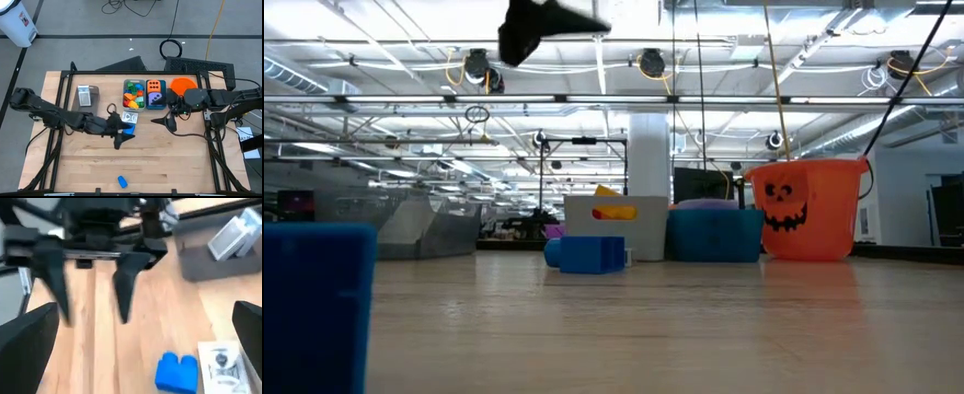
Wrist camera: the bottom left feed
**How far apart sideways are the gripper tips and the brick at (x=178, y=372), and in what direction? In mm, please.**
right: 79mm

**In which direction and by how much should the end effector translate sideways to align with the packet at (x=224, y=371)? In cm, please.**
right: 15.0cm

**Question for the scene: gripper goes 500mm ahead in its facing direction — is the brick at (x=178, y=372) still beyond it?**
nope

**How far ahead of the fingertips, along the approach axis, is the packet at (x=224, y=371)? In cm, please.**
~20.1cm

